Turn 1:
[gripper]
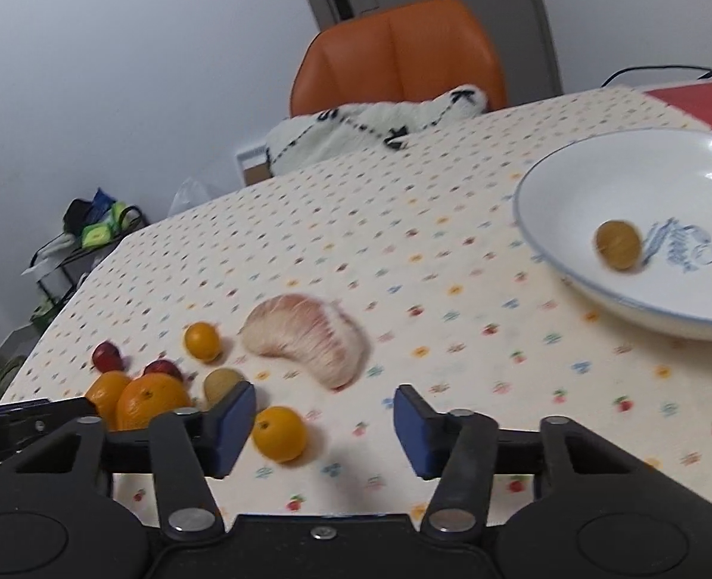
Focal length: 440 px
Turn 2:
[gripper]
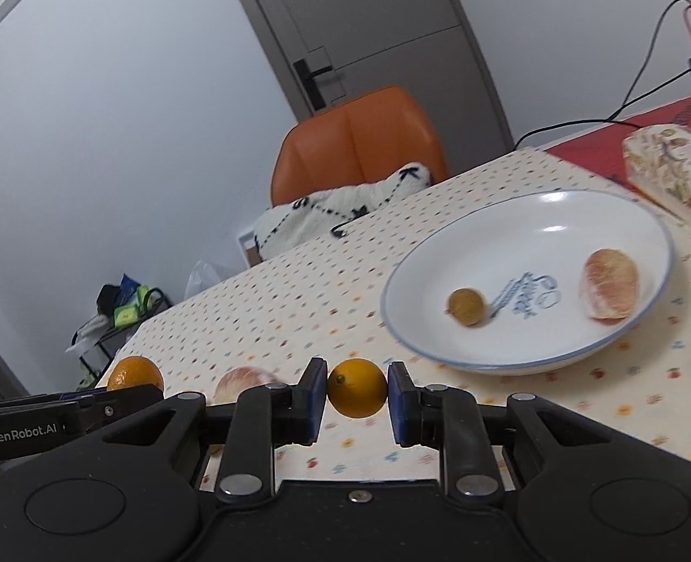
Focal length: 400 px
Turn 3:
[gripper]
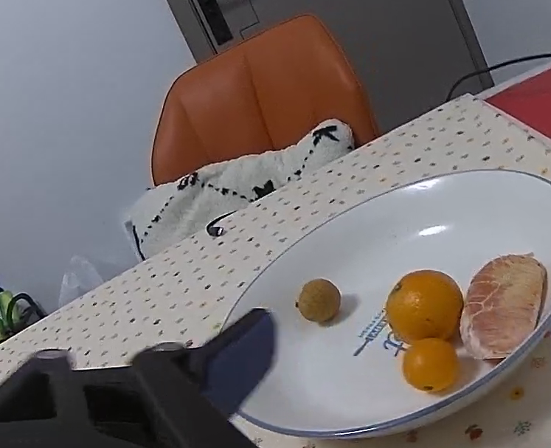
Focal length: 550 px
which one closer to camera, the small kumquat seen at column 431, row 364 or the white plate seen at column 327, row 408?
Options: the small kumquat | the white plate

the small kumquat

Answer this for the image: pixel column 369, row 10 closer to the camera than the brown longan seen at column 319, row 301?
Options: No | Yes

No

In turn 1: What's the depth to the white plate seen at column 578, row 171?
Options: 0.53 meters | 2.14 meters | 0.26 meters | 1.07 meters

0.26 meters

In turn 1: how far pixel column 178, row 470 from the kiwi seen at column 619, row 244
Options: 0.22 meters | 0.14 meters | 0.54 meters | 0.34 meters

0.22 meters

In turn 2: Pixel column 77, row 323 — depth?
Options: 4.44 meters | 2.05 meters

2.05 meters

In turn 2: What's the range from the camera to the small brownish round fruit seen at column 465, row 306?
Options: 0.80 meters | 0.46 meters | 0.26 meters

0.26 meters

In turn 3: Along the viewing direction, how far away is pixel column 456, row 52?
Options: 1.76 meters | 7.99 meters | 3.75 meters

1.76 meters

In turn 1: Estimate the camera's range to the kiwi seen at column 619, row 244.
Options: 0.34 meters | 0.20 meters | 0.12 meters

0.20 meters

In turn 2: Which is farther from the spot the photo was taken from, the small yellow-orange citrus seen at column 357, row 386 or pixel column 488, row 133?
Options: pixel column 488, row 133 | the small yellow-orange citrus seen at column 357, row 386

pixel column 488, row 133

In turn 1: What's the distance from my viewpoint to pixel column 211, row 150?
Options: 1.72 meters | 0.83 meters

1.72 meters

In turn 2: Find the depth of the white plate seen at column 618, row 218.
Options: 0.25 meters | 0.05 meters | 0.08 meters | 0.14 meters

0.25 meters

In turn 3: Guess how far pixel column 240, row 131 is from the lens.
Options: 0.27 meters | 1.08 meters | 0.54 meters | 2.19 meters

1.08 meters

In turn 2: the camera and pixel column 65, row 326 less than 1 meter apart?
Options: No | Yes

No

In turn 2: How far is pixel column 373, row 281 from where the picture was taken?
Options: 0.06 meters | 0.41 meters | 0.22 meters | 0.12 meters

0.41 meters

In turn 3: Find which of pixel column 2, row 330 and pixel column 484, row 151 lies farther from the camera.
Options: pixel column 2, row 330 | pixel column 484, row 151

pixel column 2, row 330

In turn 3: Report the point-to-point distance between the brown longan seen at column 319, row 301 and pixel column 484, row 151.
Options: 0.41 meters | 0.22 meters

0.22 meters

